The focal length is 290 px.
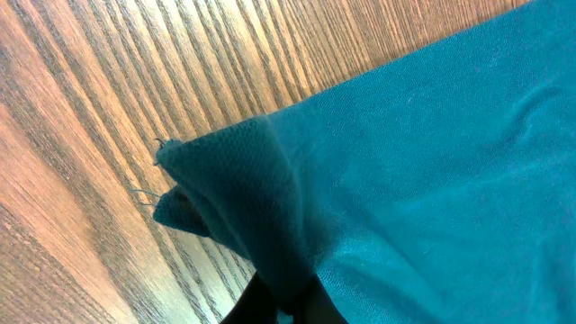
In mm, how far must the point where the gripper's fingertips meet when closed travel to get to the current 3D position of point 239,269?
79

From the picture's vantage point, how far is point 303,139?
0.150 meters

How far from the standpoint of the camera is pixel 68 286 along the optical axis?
0.143 meters

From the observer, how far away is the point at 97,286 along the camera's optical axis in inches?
5.77

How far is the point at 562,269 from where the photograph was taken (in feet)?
0.742

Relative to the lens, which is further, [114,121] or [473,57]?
[473,57]

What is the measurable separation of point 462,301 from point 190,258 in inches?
7.69

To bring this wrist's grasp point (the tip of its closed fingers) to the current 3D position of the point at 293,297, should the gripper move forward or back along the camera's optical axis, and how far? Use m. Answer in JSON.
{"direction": "back", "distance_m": 0.026}

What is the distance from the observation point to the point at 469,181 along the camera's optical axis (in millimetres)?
182

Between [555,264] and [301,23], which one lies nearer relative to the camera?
[301,23]

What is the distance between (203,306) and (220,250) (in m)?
0.037

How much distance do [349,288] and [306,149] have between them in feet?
0.312

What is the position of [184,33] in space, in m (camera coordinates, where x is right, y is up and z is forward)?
(-0.045, 0.055, 0.125)

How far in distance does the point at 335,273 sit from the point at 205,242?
0.260ft

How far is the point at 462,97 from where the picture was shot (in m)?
0.165

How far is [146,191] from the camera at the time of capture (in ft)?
0.457

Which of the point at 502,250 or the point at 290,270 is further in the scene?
the point at 502,250

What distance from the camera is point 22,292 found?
138 mm

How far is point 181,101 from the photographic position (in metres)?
0.132

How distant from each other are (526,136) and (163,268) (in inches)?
9.01

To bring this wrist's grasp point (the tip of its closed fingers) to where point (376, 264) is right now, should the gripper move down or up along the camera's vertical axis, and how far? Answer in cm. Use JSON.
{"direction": "down", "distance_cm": 3.0}

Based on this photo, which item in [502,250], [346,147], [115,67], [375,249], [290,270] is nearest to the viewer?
[290,270]

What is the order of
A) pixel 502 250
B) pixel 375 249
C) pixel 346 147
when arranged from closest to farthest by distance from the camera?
pixel 346 147
pixel 375 249
pixel 502 250

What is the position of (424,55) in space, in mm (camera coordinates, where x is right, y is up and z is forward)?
(72, 57, 155)

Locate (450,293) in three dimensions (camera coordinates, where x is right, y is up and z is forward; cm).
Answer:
(11.6, -9.4, 20.8)

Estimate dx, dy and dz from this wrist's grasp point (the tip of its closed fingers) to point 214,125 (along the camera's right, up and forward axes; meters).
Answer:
(-0.034, 0.051, 0.044)

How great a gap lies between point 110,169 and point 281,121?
0.082m
